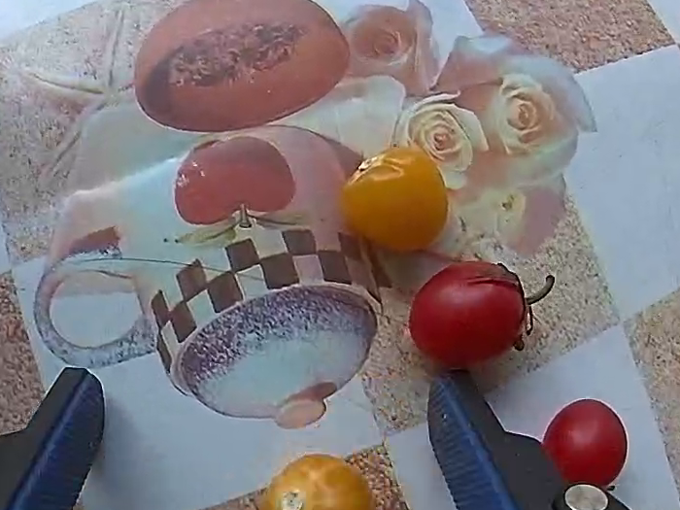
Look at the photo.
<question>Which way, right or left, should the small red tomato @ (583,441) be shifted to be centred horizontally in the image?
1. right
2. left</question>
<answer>2</answer>
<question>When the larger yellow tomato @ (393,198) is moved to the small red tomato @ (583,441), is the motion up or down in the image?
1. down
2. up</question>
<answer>1</answer>
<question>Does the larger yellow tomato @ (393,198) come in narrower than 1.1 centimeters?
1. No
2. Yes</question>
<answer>1</answer>
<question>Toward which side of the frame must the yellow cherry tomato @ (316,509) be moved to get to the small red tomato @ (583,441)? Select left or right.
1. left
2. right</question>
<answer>2</answer>
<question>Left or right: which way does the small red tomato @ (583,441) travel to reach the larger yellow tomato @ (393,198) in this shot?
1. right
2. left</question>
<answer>2</answer>
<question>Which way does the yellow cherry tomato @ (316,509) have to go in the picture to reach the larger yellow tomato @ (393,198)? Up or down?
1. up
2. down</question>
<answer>1</answer>
